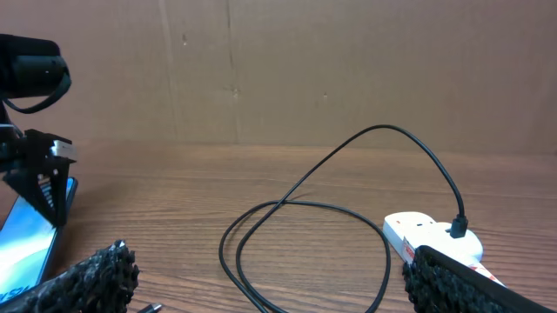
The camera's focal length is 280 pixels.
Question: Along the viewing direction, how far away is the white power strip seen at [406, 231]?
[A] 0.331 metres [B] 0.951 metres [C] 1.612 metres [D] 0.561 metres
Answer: A

